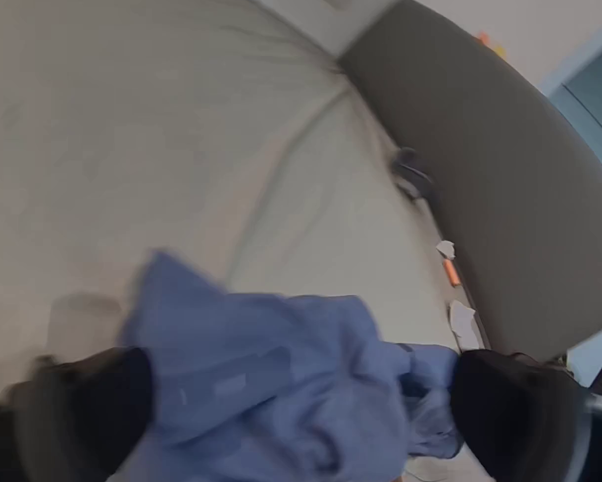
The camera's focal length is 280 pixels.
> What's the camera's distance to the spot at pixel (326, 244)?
37.1 centimeters
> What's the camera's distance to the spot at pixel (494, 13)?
66.5 centimeters
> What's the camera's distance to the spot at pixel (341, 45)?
118.1 centimeters
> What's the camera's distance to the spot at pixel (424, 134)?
82.3 centimeters
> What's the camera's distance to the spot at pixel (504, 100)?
61.5 centimeters
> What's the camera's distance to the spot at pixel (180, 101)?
31.1 centimeters
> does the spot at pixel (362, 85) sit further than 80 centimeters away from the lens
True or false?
True
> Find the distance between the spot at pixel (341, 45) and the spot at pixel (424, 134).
75.6 centimeters
